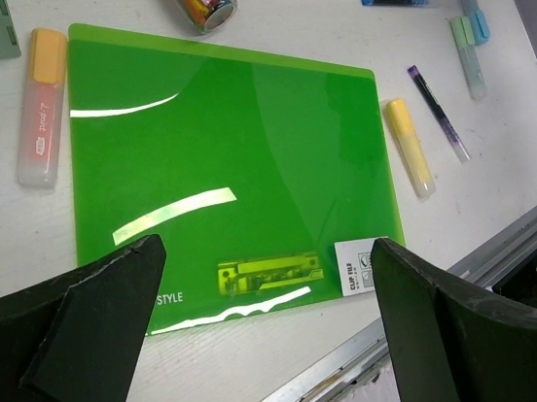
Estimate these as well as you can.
Using camera axes x right, y down, z forward, what displacement in mm would take the gripper's fingertips to the green folder? Answer: (-27, -60, 200)
